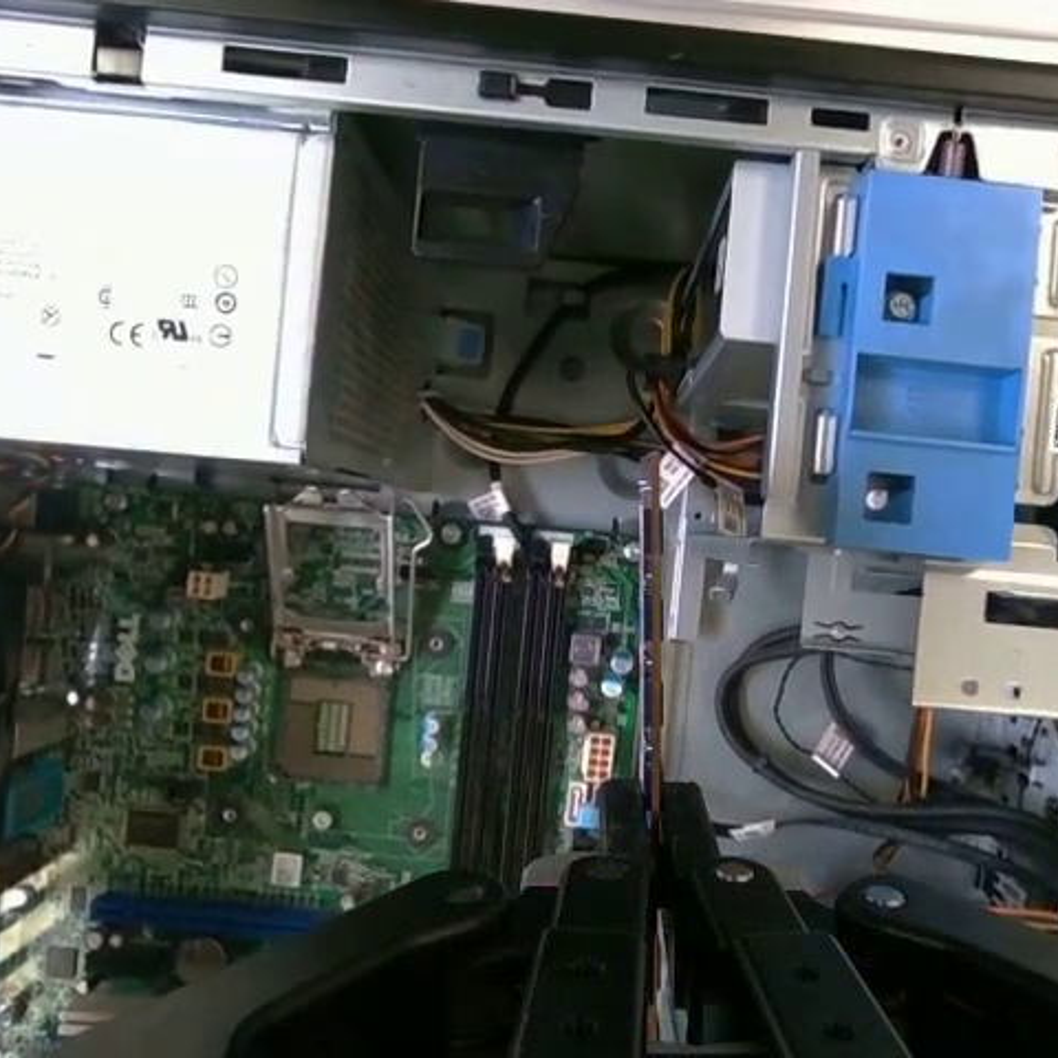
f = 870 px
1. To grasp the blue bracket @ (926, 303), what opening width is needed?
roughly 4.2 centimetres
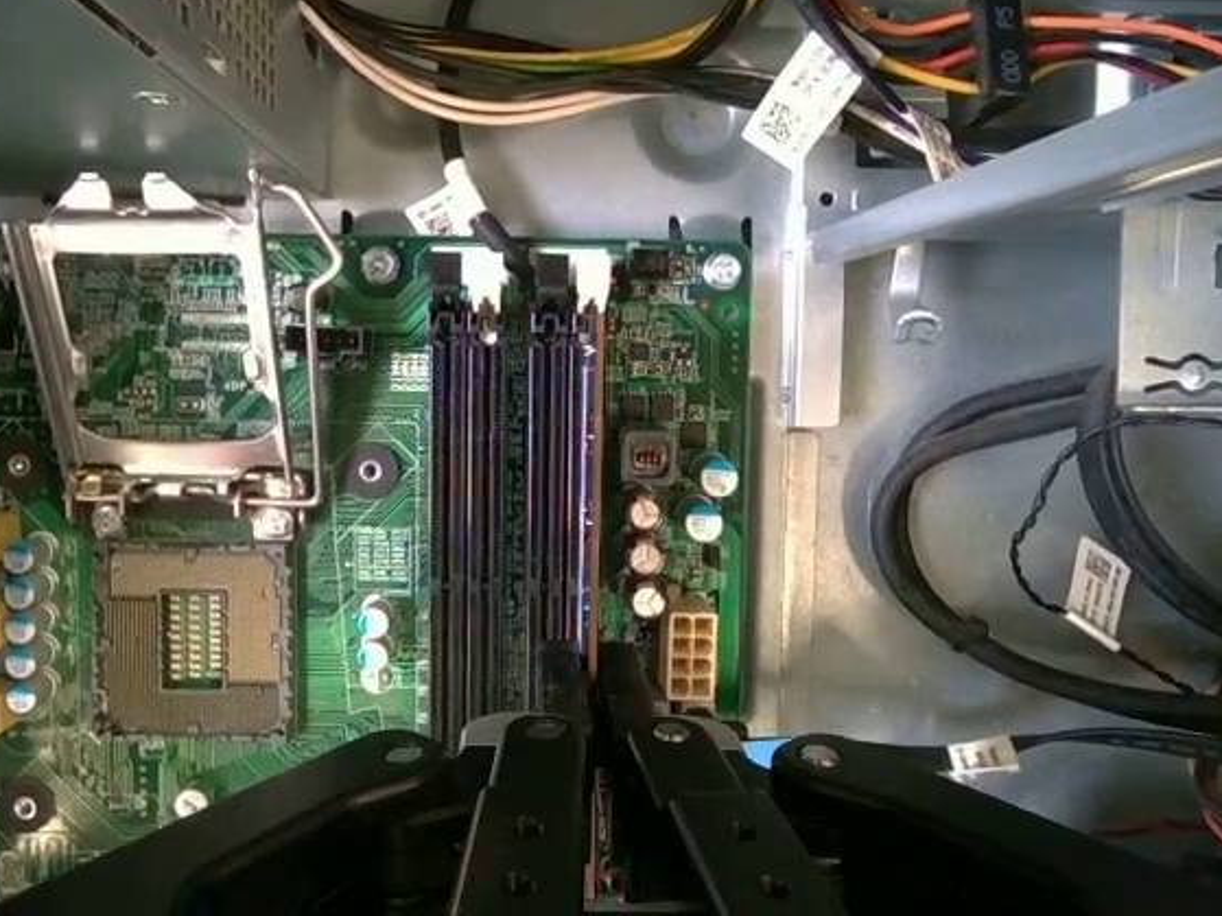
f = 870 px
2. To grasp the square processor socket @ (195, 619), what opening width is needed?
roughly 4.0 centimetres
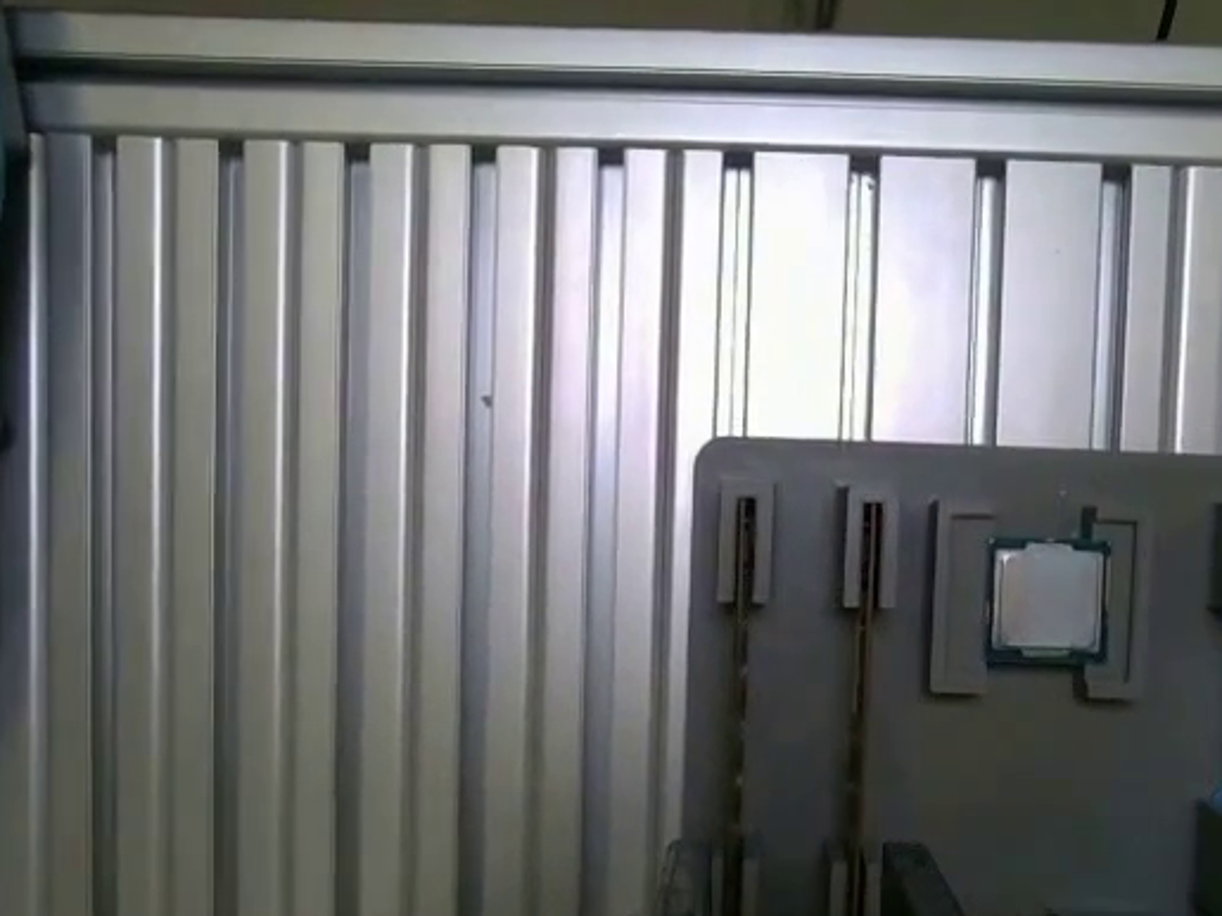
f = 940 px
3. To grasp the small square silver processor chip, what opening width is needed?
roughly 3.2 centimetres
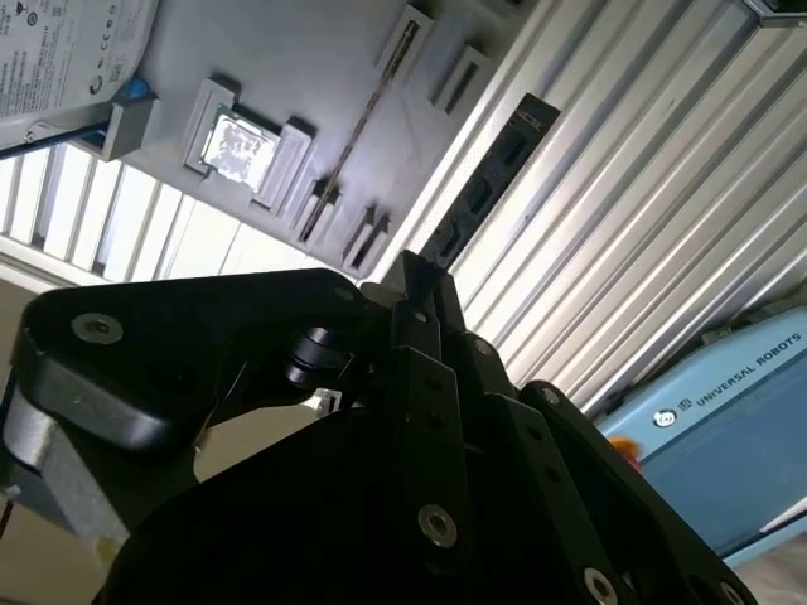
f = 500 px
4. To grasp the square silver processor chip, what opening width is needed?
roughly 3.6 centimetres
